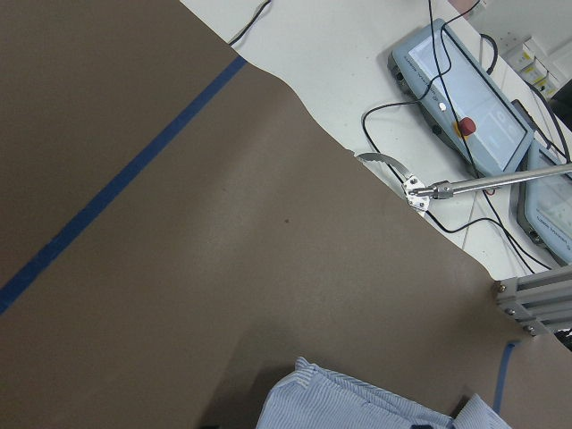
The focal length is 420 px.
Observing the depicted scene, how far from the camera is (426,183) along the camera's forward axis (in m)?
0.646

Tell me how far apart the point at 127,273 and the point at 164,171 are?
0.083 metres

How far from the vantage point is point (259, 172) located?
0.361 meters

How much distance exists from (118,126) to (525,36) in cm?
233.7

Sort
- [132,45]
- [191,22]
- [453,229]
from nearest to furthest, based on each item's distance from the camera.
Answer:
[132,45] < [191,22] < [453,229]

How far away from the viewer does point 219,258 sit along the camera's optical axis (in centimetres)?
31.4

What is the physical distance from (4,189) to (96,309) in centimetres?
9.4

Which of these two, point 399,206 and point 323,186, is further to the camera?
point 399,206

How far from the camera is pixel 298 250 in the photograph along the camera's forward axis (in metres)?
0.353

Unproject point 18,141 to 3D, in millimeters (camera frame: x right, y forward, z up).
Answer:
(-176, 273, 50)

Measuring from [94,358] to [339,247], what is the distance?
8.46 inches

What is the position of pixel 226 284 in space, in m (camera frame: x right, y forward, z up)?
(-0.045, 0.309, -0.050)

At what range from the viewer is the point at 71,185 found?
0.279m

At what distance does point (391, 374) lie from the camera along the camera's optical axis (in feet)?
1.167

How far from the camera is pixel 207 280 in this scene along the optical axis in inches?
11.95

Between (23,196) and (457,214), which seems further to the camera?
(457,214)

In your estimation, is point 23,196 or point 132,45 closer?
point 23,196

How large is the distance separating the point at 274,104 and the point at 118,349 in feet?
0.834

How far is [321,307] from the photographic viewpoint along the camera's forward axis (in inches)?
13.55

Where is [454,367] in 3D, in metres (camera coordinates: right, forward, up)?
(0.160, 0.395, -0.144)

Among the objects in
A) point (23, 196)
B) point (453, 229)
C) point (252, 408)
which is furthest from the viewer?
point (453, 229)

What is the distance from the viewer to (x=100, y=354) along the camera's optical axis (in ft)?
0.828

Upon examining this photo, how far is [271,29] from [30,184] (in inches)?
17.23
